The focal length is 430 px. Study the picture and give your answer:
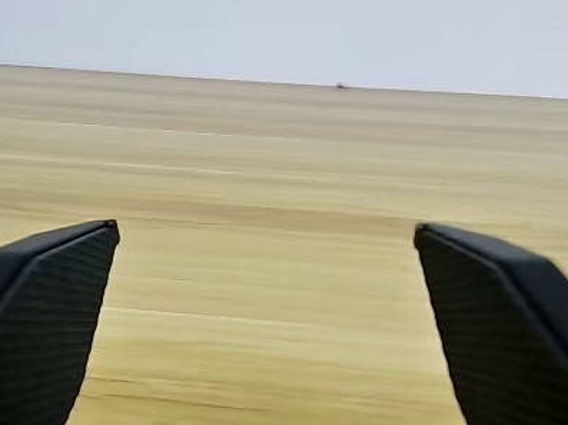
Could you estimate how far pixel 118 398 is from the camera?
159mm

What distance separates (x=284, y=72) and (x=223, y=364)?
59.0 cm

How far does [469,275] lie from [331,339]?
132mm

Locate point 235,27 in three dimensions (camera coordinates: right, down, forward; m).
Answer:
(-0.075, -0.286, 0.653)

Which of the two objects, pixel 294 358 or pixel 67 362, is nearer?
pixel 67 362

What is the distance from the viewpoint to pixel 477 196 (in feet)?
1.205

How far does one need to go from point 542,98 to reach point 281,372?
73.0 cm

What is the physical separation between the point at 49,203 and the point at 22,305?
0.255m

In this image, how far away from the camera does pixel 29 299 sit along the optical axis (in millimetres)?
64

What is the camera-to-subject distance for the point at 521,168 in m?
0.438

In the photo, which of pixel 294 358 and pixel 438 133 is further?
pixel 438 133

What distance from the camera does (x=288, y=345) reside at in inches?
7.64

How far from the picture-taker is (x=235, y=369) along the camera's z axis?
178 millimetres

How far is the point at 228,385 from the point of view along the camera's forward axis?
17.0 cm

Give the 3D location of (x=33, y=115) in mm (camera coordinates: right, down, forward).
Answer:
(-276, -107, 454)

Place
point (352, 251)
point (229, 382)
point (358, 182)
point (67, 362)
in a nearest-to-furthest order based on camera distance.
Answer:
point (67, 362) < point (229, 382) < point (352, 251) < point (358, 182)

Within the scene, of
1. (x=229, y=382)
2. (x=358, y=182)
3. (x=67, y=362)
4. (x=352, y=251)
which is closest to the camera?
(x=67, y=362)

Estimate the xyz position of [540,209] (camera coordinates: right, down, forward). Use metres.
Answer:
(0.197, -0.003, 0.354)

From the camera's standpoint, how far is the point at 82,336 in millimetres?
82

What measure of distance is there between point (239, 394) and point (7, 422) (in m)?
0.117

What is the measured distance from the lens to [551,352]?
0.195 ft

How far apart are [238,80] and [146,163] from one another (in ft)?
1.243

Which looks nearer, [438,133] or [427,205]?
[427,205]
